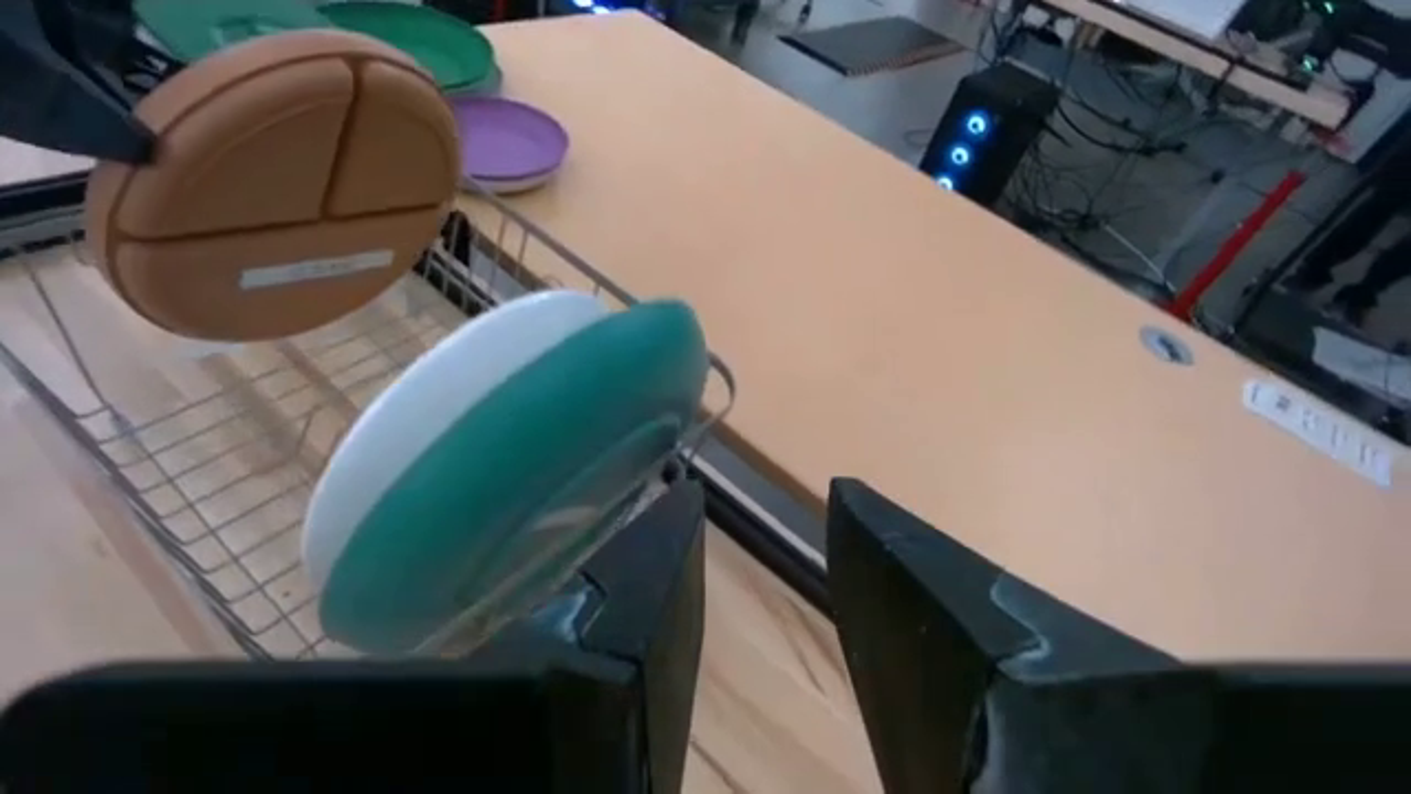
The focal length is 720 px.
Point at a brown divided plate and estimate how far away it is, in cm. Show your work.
Pixel: (252, 234)
Opposite edges: (104, 271), (443, 102)
Size in pixels = √((443 - 104)² + (271 - 102)²) = 379 px
Real size ≈ 16.7 cm
Distance = focal length · real size / size in pixels = 720 · 16.7 / 379 = 31.7 cm
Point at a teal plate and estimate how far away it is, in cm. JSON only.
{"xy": [501, 508], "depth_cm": 29.2}
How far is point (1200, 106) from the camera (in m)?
2.715
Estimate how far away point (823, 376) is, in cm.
73.4
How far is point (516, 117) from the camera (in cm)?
88.6
